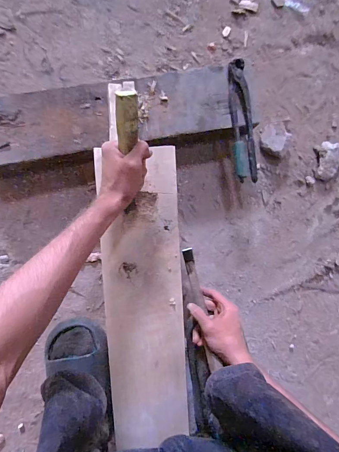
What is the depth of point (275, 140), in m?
0.603
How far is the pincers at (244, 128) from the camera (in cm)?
55.2
